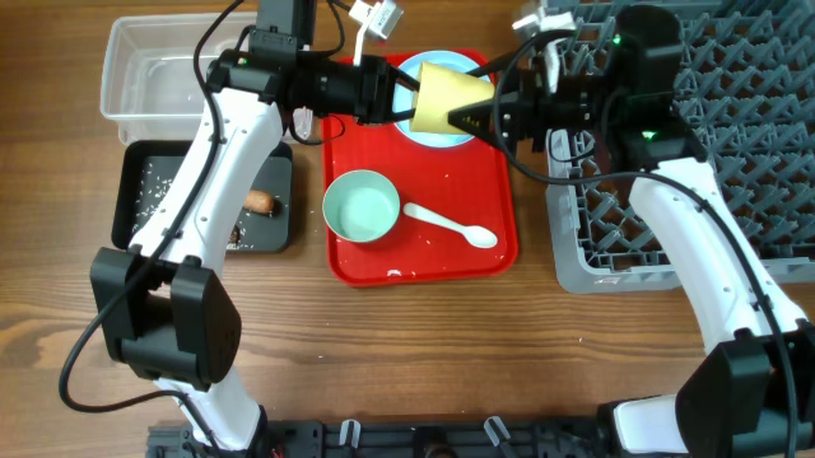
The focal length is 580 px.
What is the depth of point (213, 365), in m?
0.473
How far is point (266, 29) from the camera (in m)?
0.584
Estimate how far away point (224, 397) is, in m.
0.585
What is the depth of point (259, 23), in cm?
58.3
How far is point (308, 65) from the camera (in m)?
0.618
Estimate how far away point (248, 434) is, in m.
0.667
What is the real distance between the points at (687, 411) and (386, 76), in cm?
43.0
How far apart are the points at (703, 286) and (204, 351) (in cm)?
40.0
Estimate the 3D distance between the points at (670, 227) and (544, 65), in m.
0.222
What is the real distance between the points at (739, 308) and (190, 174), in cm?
44.2
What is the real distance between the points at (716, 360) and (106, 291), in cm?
45.4
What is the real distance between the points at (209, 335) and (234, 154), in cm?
15.3
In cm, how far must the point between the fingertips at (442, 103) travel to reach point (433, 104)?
1.2
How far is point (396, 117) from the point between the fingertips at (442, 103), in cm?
5.9
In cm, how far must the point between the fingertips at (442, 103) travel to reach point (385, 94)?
6.8
